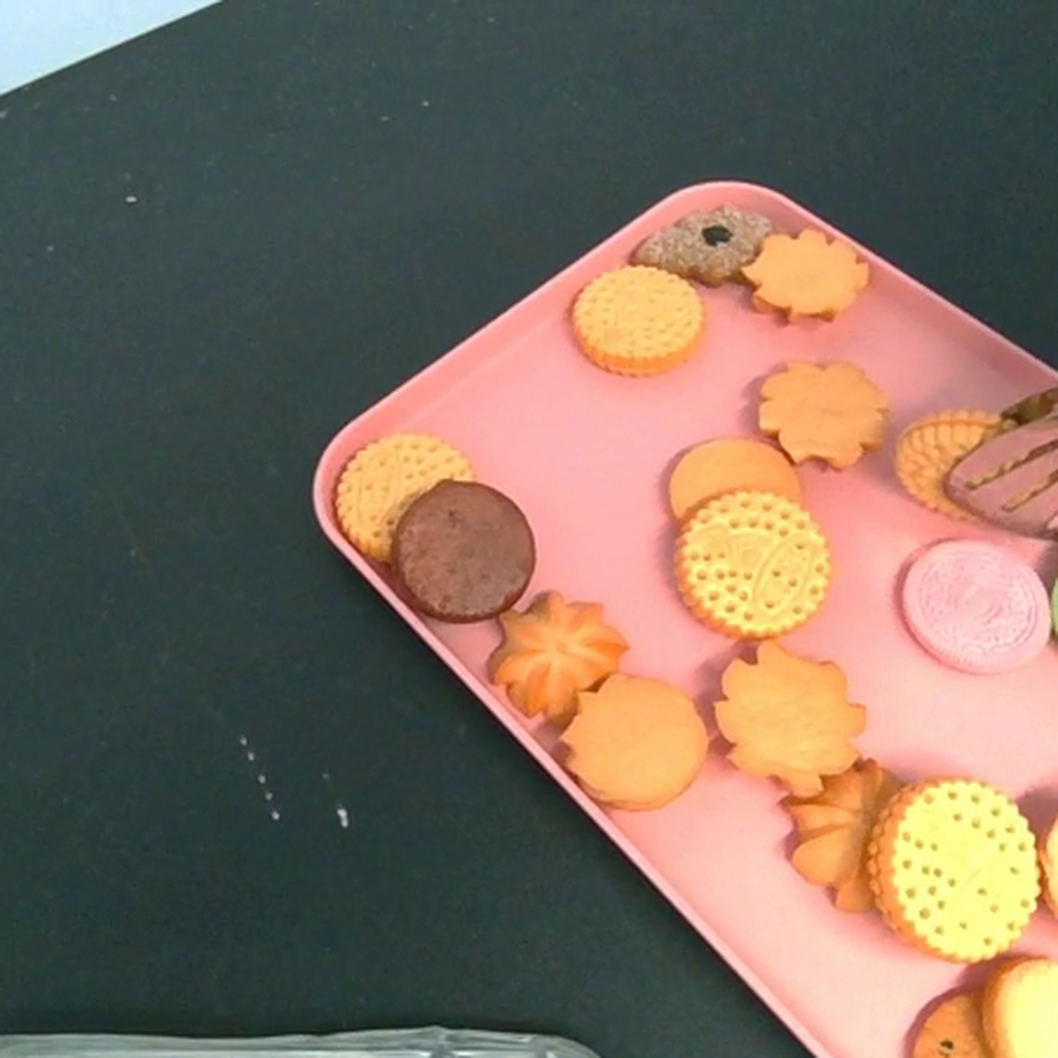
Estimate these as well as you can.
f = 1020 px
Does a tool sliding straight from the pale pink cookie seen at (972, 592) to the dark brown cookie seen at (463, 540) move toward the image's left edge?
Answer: yes
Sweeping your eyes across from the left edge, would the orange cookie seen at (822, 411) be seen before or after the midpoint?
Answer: after
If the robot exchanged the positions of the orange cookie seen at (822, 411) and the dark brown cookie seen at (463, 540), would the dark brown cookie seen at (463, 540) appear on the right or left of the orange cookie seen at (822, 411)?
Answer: right
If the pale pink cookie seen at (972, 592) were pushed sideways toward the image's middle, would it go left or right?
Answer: left
